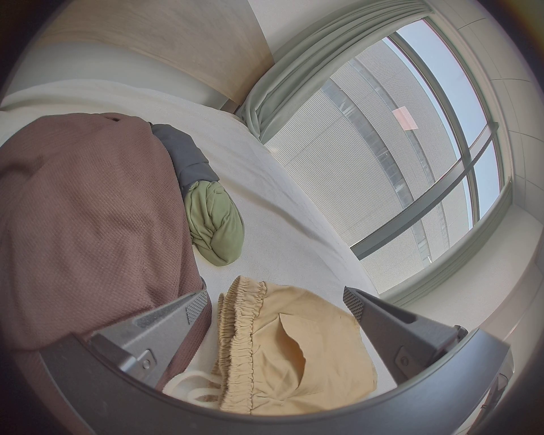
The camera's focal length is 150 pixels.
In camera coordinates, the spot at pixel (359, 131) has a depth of 91.4 cm.
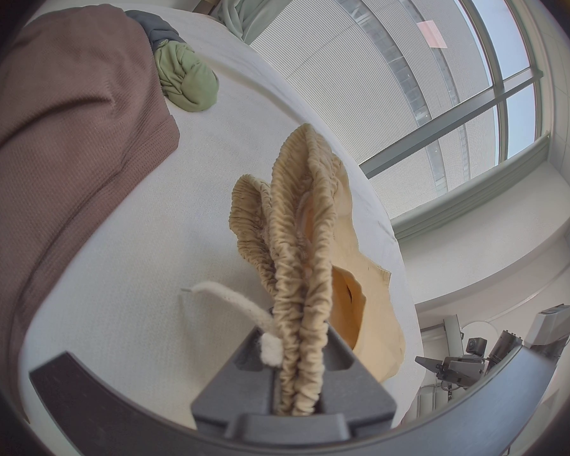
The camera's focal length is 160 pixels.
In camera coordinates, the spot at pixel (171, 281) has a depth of 9.8 cm.
